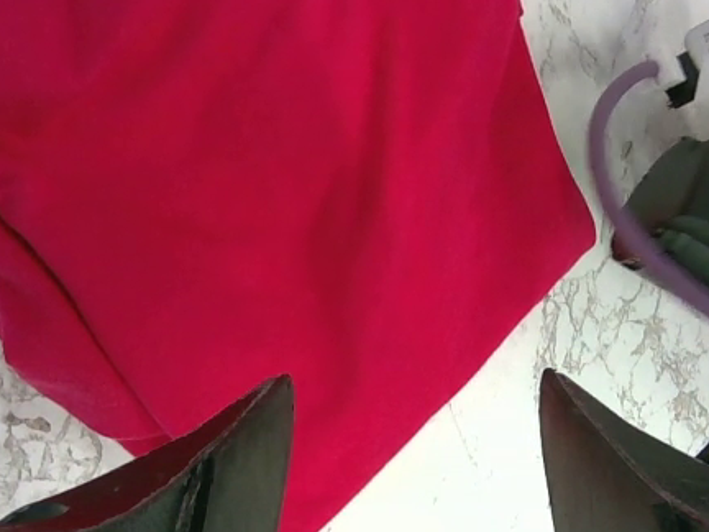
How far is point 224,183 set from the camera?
8.26 inches

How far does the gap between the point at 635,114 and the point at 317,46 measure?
21.1 centimetres

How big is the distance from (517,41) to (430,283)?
10.5cm

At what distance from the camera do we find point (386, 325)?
0.784 feet

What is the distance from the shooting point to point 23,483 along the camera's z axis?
0.699 feet

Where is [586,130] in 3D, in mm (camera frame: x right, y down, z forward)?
(120, -70, 326)

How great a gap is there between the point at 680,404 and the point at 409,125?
0.967 ft

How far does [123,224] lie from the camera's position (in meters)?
0.195

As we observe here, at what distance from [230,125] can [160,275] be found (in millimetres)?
51

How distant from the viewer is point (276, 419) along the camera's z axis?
13.0cm

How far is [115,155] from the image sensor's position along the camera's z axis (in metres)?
0.193

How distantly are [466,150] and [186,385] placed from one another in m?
0.135

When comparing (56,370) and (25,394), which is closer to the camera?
(56,370)

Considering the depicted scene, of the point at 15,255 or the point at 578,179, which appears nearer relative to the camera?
the point at 15,255

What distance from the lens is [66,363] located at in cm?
18.7

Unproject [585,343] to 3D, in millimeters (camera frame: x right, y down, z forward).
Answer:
(128, 43, 345)

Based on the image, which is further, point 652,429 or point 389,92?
point 652,429

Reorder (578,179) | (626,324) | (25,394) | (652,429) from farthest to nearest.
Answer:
(652,429) > (626,324) > (578,179) > (25,394)

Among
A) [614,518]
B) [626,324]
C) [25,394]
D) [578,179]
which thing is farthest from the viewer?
[626,324]

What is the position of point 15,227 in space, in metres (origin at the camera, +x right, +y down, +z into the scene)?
(-0.090, -0.010, 0.181)

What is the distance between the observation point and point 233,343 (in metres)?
0.212

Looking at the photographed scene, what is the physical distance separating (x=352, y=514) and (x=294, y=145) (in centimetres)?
16.2

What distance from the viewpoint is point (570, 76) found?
1.038ft
